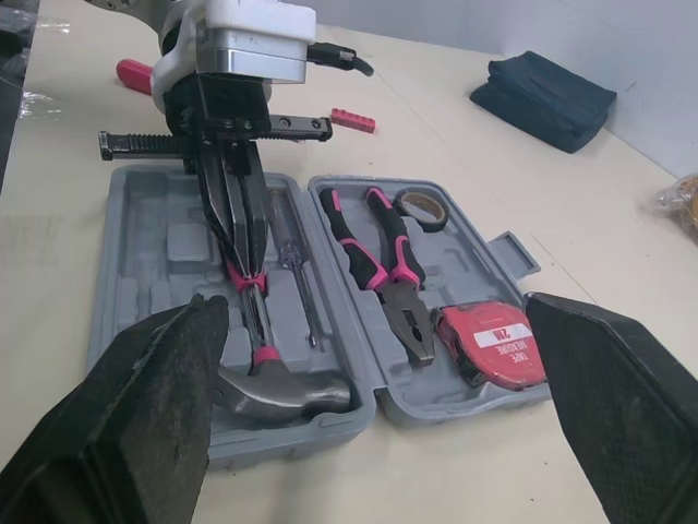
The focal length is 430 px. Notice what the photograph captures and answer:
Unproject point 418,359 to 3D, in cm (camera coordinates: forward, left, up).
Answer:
(22.9, -3.6, -5.1)

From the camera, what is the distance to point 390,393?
20.5 centimetres

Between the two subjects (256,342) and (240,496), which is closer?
(240,496)

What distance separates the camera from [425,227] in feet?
1.069

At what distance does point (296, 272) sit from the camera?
0.828 ft

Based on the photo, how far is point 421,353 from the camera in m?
0.230

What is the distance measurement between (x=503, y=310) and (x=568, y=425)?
183mm

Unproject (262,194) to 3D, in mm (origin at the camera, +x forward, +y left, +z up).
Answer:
(237, 49, 38)

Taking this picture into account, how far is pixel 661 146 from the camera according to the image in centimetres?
63.2

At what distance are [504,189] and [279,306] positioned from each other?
0.991 feet

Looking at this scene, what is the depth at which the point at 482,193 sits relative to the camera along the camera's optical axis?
1.366 feet

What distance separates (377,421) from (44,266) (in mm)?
192

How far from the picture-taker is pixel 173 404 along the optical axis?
0.222 ft

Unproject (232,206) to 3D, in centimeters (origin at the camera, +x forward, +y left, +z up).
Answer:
(22.4, 6.1, 3.0)

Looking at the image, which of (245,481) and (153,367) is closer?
(153,367)

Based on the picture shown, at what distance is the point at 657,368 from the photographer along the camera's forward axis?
6.2cm

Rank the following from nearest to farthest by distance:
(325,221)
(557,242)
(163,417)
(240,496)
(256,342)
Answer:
(163,417), (240,496), (256,342), (325,221), (557,242)

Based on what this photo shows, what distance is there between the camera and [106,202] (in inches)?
10.78

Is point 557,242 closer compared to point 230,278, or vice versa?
point 230,278

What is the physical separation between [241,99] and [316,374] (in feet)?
0.474

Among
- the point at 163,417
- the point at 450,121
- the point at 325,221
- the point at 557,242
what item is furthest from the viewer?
the point at 450,121

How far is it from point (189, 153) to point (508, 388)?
0.215 meters

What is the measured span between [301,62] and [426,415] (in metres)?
0.170
